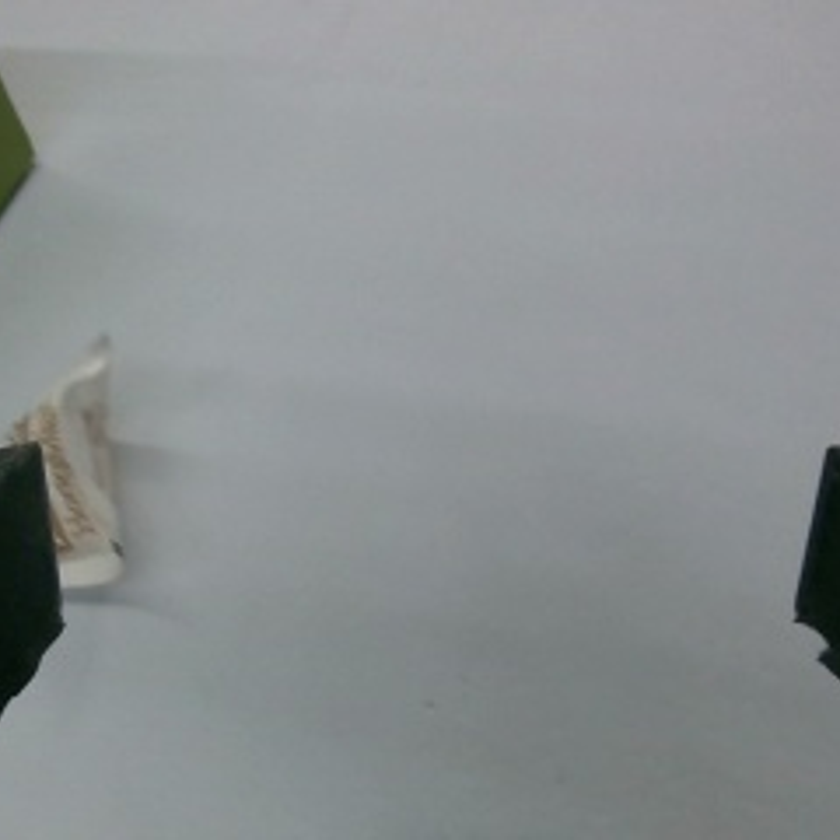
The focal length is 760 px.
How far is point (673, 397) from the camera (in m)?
0.217
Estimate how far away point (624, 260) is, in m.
0.250
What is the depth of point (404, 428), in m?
0.218
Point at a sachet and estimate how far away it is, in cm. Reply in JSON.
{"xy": [71, 470], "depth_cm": 19.3}
